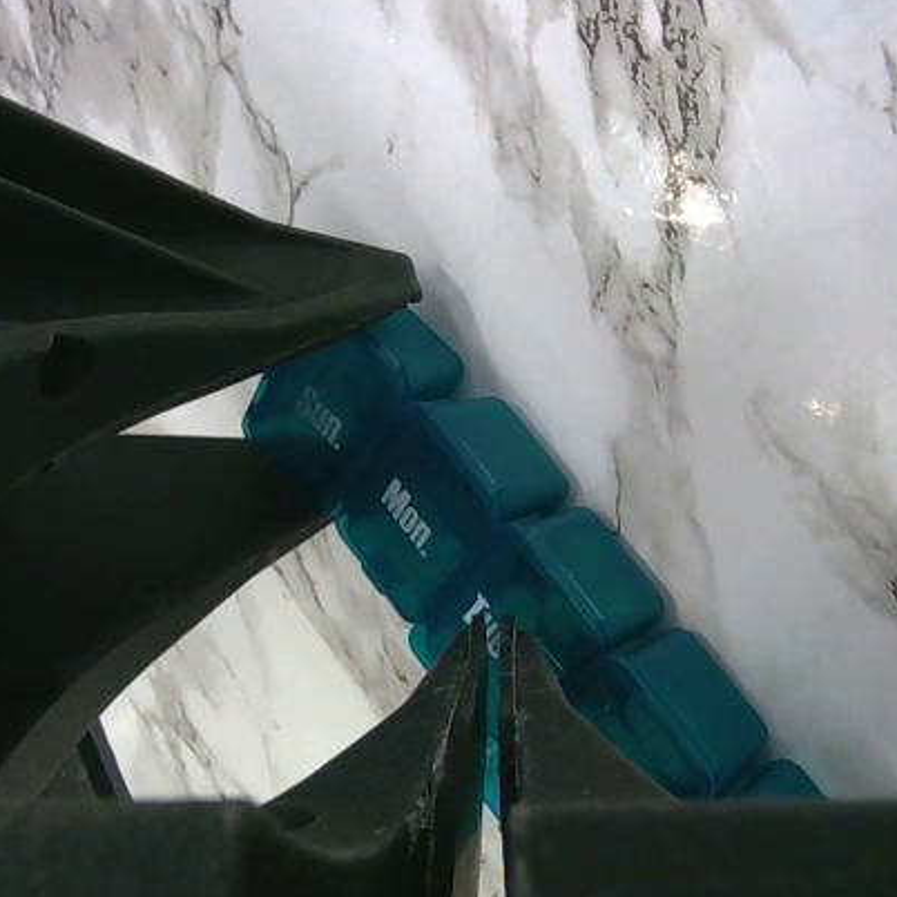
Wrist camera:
If the hand keeps moving straight where it points, how far until the fingertips are level with the pill organizer at (445, 494), in centimetres? 2.6
The pill organizer at (445, 494), left or right of the fingertips, and how much, in centimetres? Positive means right. -0.9
